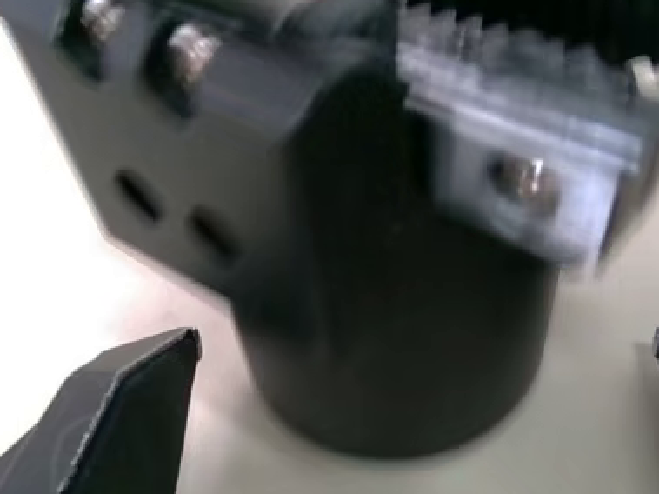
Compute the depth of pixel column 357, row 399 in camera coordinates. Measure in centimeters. Estimated at 9.1 centimeters.
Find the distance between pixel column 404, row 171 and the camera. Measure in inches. It's roughly 2.5 inches from the lens.
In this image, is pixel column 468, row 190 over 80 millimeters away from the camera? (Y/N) N.
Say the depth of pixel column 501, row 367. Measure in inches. 3.7 inches, roughly.
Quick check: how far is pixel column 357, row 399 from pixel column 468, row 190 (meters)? Roughly 0.040 meters.
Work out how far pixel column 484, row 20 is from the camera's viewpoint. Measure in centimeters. The depth is 7.0 centimeters.
